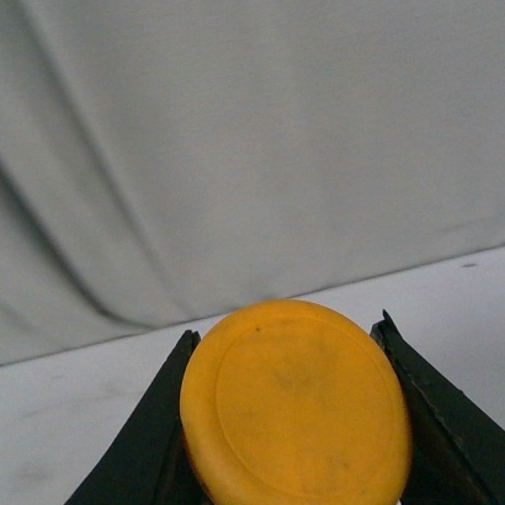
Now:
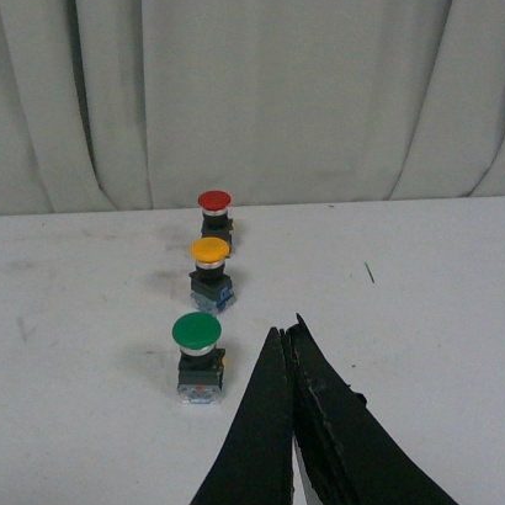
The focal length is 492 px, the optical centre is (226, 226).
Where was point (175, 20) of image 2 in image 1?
[122, 75]
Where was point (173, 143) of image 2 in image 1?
[193, 248]
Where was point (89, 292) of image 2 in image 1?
out of view
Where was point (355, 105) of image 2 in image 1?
[497, 113]
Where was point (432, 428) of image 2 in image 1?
out of view
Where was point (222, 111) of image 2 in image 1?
[256, 187]
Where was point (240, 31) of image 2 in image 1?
[248, 55]
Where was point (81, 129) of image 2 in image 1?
[52, 264]
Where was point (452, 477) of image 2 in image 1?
out of view
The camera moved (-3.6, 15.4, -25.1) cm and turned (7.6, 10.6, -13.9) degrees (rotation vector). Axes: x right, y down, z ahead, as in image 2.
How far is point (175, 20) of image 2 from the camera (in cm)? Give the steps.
Match in image 1: (122, 75)
Lens distortion: small
Without the rotation = (122, 75) rotated by (-7.6, -10.6, 13.9) degrees = (61, 106)
Shift in x = 61 - 175 = -114 px
Pixels from centre = 61 - 226 = -165 px
Depth = (focal length * move right - pixels from centre * move ahead) / shift = (492 * (-3.6) - (-165) * (-25.1)) / (-114) = (-1771.2 - 4141.5) / (-114) = -5912.7 / (-114) = 51.9 cm
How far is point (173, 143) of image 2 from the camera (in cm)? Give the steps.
Match in image 1: (193, 248)
Lens distortion: small
Without the rotation = (193, 248) rotated by (-7.6, -10.6, 13.9) degrees = (86, 295)
Shift in y = 295 - 143 = 152 px
Pixels from centre = 295 - 226 = 69 px
Depth = (focal length * move down - pixels from centre * move ahead) / shift = (492 * 15.4 - 69 * (-25.1)) / 152 = (7576.8 - (-1731.9)) / 152 = 9308.7 / 152 = 61.2 cm
